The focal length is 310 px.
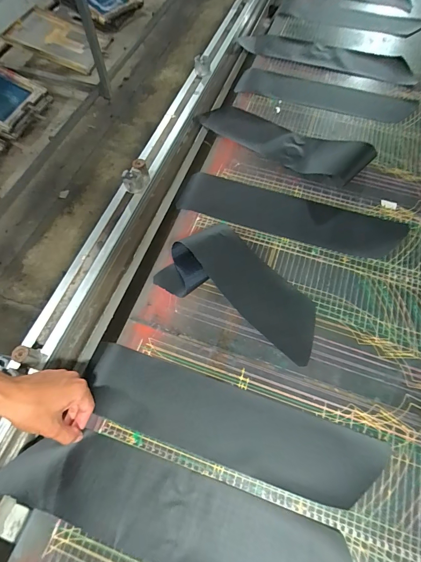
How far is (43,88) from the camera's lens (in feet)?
5.544

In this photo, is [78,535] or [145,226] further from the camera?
[145,226]

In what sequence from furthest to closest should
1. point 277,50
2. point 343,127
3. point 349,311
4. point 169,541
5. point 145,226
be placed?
point 277,50 → point 343,127 → point 145,226 → point 349,311 → point 169,541

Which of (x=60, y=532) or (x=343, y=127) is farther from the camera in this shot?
(x=343, y=127)

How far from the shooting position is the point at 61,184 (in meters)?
1.553

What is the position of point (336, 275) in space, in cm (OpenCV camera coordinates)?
(22.1, -0.9, 53.6)

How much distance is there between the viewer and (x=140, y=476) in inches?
16.08

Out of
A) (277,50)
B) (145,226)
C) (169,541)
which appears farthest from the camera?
(277,50)

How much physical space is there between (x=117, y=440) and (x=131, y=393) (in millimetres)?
65

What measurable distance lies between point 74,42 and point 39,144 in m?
0.659

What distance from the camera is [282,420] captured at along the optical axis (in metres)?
0.444

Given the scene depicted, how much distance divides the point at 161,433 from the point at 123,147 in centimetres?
156.2

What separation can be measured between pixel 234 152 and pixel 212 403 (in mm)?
495

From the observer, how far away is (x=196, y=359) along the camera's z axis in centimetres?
48.2

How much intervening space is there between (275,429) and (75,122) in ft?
5.975

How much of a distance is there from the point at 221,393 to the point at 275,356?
4.00 inches

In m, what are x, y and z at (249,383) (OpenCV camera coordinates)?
(0.060, 0.157, 0.465)

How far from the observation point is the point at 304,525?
1.278 feet

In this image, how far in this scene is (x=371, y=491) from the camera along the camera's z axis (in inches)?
15.84

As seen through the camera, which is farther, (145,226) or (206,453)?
(145,226)

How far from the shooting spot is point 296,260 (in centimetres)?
55.0

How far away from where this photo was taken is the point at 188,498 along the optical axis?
402mm

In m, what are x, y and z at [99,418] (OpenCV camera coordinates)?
(-0.161, 0.199, 0.440)
